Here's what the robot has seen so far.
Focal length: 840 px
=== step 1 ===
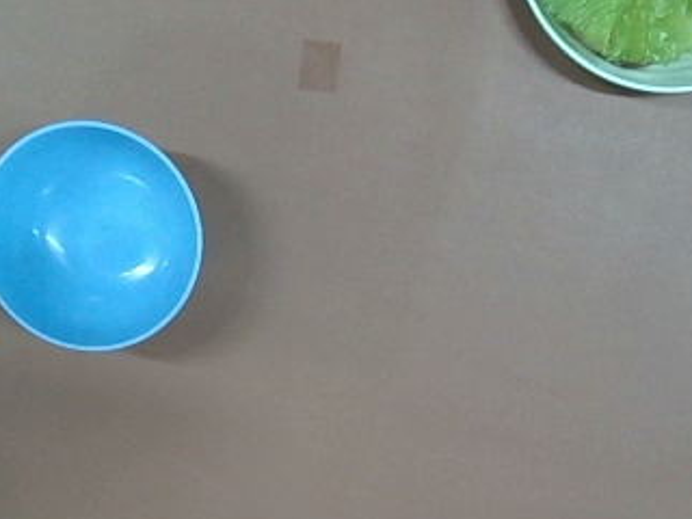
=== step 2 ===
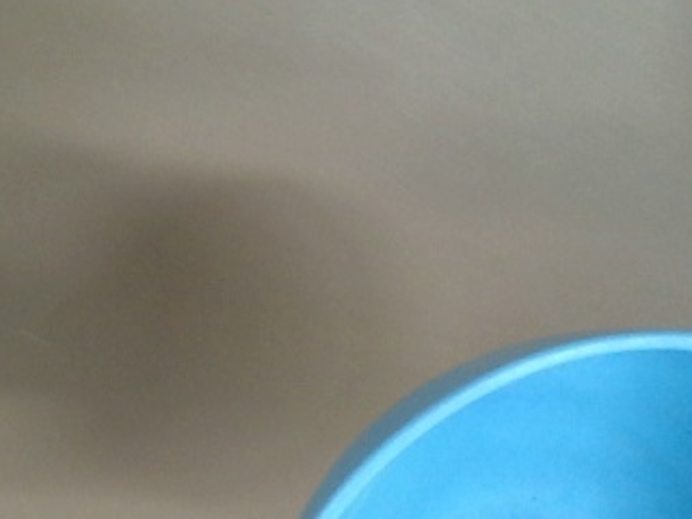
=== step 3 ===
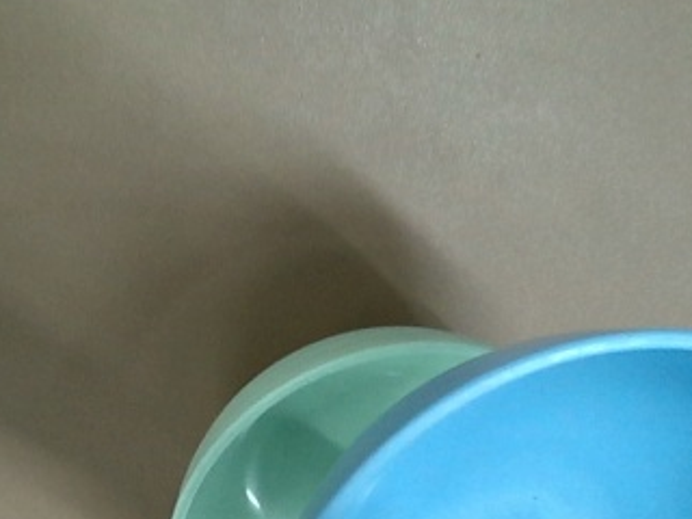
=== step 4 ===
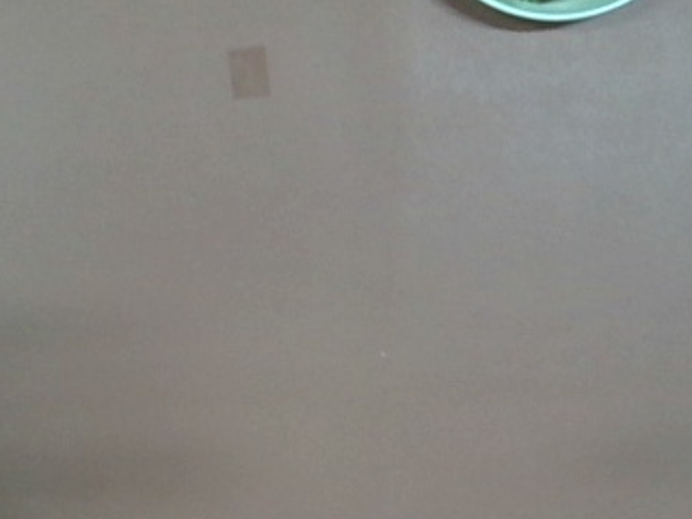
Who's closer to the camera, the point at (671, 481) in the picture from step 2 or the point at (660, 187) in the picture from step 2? the point at (671, 481) in the picture from step 2
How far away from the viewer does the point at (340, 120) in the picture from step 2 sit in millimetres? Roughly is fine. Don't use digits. three hundred twenty-one millimetres
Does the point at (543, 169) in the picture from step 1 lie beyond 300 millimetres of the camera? yes
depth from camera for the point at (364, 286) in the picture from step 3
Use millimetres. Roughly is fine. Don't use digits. two hundred sixty-seven millimetres
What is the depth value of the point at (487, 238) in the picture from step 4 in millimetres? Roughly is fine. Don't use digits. five hundred sixty-eight millimetres
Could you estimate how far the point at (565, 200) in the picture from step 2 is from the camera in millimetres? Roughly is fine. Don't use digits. three hundred fifty-six millimetres
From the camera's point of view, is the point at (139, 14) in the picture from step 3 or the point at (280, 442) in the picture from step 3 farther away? the point at (280, 442) in the picture from step 3
